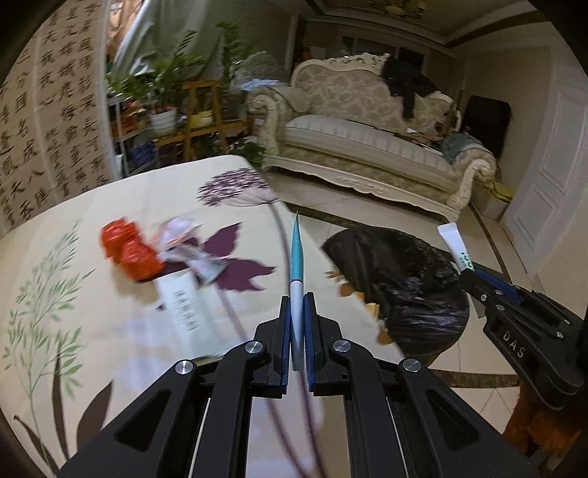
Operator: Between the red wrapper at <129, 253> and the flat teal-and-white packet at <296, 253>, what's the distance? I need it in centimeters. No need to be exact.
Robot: About 15 centimeters.
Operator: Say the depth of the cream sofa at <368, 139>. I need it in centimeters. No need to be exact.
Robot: About 132 centimeters.
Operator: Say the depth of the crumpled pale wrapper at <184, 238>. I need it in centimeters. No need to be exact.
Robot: About 20 centimeters.
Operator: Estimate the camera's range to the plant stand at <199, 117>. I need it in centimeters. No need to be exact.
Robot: About 98 centimeters.
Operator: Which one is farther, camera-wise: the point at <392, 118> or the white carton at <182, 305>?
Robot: The point at <392, 118>.
